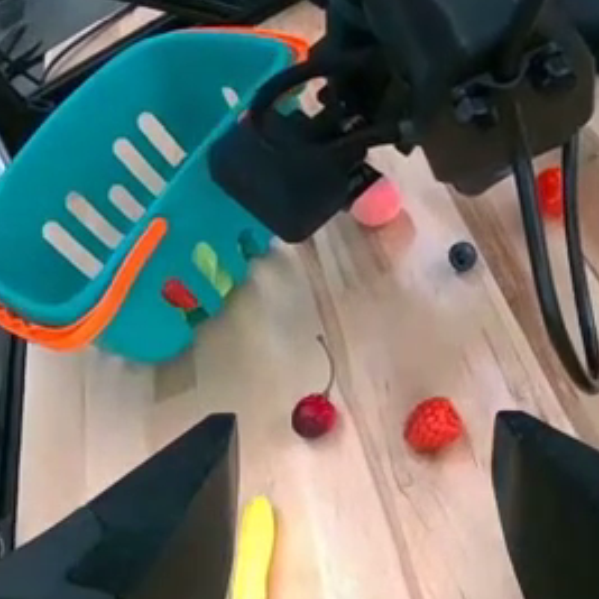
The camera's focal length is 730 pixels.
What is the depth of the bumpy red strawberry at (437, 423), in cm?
33.4
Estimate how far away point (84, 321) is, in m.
0.37
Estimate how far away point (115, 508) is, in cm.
7.4
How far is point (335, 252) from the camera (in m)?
0.45
